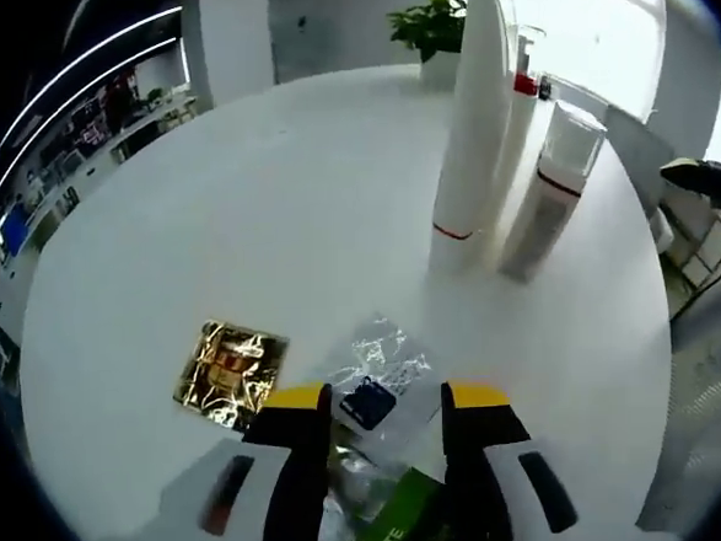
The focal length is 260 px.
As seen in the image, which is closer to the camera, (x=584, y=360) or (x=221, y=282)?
(x=584, y=360)

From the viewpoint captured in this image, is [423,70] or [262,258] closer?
[262,258]

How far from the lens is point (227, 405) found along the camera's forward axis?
12.1cm

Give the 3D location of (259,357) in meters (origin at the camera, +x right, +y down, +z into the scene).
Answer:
(-0.060, 0.051, 0.140)

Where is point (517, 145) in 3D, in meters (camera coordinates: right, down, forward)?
(0.100, -0.081, 0.131)

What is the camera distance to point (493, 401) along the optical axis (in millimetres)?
83

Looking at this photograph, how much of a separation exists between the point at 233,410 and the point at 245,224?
6.34 inches

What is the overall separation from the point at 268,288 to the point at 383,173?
0.170 m

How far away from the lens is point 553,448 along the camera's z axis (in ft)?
0.292

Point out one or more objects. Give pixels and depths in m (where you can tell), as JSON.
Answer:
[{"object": "gold foil sachet", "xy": [231, 363], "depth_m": 0.137}, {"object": "white round table", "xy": [205, 193], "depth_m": 0.268}, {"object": "red band", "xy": [559, 186]}, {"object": "tall tube", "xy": [473, 130], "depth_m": 0.097}, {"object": "red collar", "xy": [522, 90], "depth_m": 0.104}, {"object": "clear sachet", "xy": [385, 353]}]

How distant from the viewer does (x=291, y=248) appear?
0.642 ft

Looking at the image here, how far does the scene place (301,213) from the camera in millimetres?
224

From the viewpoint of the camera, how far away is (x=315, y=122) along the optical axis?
1.296ft

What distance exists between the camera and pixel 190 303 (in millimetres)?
167

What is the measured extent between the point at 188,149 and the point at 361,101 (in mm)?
384

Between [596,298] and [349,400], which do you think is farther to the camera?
[596,298]

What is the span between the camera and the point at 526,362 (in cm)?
12.6

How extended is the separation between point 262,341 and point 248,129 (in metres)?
0.441
